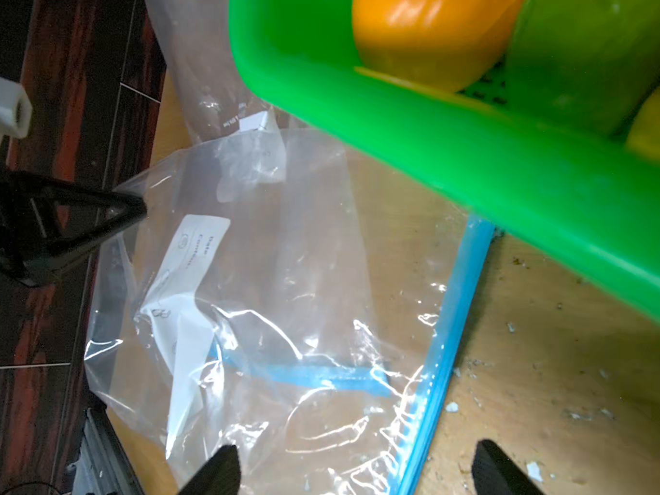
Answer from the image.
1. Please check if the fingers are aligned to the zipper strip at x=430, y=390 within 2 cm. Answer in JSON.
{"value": false}
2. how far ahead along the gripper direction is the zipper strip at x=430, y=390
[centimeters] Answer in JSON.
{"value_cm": 5.5}
